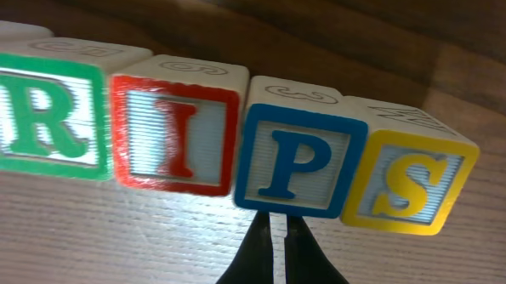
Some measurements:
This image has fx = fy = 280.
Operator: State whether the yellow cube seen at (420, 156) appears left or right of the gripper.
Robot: I'd say right.
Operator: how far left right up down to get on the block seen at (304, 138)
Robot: Just 0.9 centimetres right and 4.2 centimetres up.
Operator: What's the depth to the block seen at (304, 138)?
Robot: The depth is 6.6 centimetres.
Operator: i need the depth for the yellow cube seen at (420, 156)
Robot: 6.9 centimetres, roughly.
